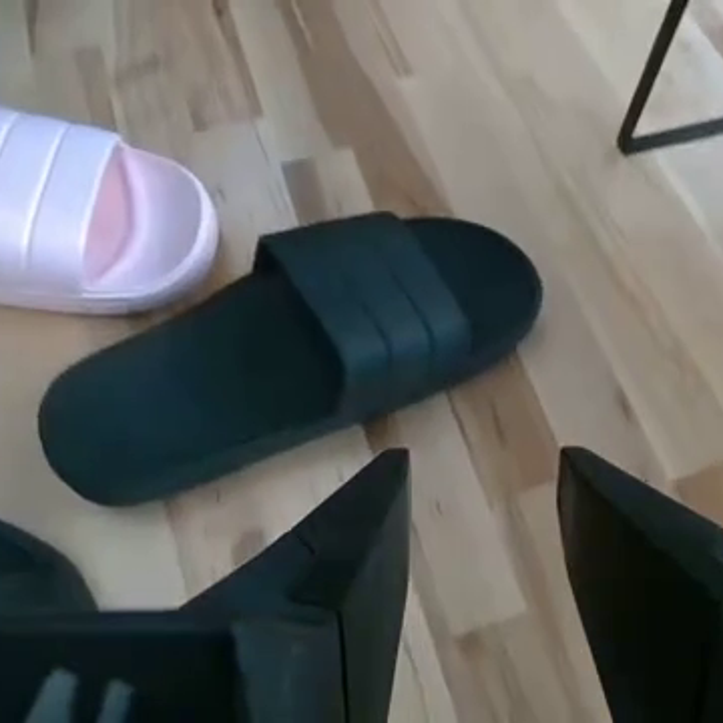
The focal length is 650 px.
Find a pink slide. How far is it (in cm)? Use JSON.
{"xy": [21, 213], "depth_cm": 30.4}
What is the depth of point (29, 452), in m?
0.308
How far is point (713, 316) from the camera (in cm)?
35.8
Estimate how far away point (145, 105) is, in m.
0.406
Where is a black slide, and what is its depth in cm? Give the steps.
Pixel: (382, 304)
Opposite edges: (42, 433), (520, 251)
Apparent size = √((520 - 42)² + (433 - 251)²) = 511 px
Actual size ≈ 23.8 cm
Distance = focal length · actual size / apparent size = 650 · 23.8 / 511 = 30.3 cm
